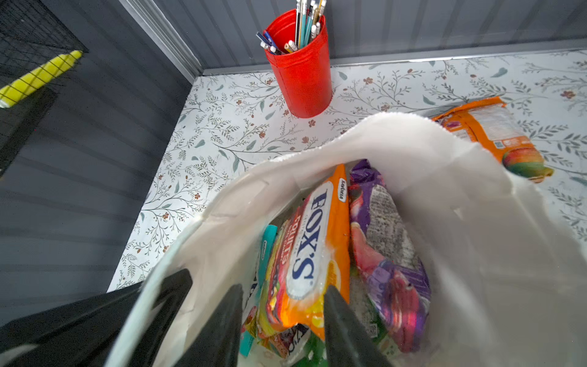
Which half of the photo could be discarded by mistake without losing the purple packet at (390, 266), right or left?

Left

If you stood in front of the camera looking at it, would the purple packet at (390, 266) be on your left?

Yes

